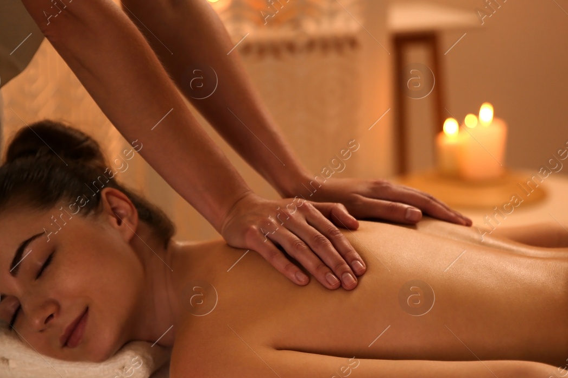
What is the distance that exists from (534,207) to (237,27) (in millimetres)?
1162

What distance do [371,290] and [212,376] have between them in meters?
0.26

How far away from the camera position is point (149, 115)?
1.04m

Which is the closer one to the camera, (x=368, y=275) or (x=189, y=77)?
(x=368, y=275)

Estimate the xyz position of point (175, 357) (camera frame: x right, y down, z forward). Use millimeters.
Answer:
(-156, 244, 1001)

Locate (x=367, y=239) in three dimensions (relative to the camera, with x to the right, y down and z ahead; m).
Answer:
(0.13, 0.08, 1.09)

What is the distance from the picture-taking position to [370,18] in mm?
2425

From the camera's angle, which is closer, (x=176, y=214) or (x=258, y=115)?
(x=258, y=115)

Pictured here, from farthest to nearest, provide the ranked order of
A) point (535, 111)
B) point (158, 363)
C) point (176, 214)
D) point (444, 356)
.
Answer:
point (535, 111) → point (176, 214) → point (158, 363) → point (444, 356)

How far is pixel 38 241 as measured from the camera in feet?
3.54

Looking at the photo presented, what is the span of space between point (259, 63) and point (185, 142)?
138cm

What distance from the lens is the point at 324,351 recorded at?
981mm

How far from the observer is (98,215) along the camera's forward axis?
1.16 metres

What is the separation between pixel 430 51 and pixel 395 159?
1.58 ft

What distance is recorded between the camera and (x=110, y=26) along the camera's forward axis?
1.02 m

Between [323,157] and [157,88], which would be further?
[323,157]

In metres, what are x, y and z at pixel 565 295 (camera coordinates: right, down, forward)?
(0.40, 0.15, 0.97)

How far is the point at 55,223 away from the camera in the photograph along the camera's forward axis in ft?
3.64

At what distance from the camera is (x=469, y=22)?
2651 mm

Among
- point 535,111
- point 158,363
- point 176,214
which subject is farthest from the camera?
point 535,111

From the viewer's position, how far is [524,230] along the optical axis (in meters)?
1.33

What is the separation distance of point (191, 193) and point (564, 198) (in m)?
1.26

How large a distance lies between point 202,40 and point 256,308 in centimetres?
58
